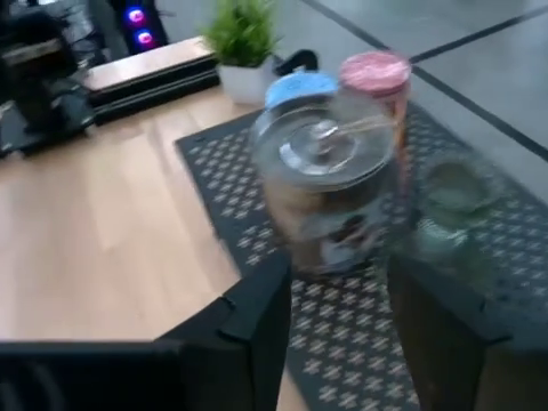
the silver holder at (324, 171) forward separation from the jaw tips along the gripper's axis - 0.078 m.
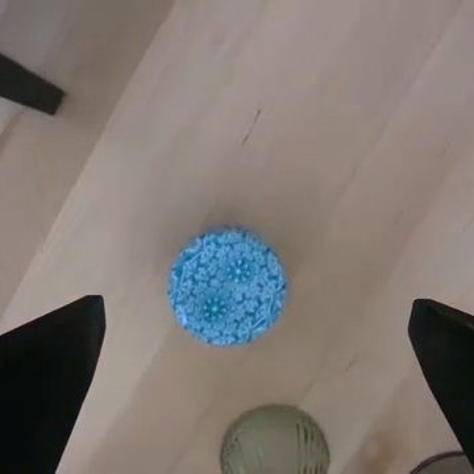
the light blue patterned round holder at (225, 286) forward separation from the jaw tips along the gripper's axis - 0.103 m.
